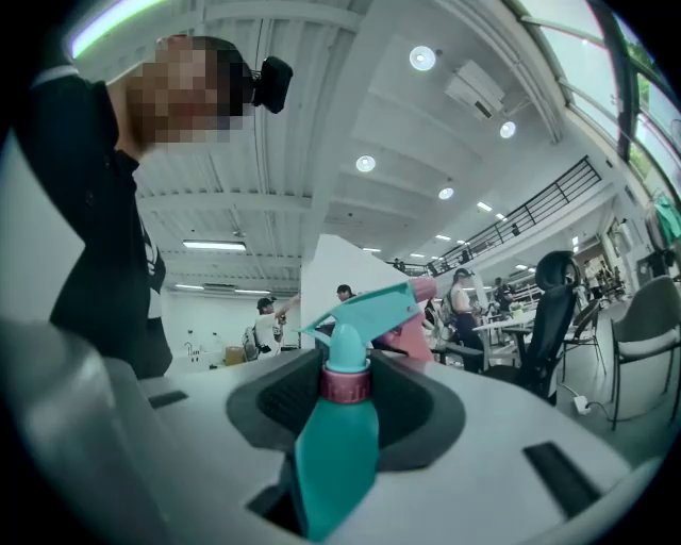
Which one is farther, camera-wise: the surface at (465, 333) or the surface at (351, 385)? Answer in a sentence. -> The surface at (465, 333), it's more distant.
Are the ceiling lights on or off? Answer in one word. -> On
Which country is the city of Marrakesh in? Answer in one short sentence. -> Marrakesh is in Morocco.
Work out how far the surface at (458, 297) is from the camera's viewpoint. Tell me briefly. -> About 180.1 cm.
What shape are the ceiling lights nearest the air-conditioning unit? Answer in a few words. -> Round, like discs
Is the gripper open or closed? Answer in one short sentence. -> The gripper is closed around the spray bottle.
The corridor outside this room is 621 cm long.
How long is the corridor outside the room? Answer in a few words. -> 621 cm
